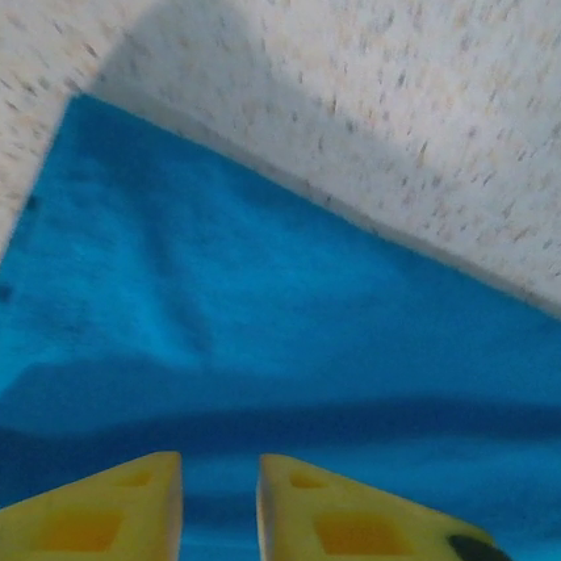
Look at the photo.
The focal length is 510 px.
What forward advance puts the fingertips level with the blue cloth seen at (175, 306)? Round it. about 8 cm
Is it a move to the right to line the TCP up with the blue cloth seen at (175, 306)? no
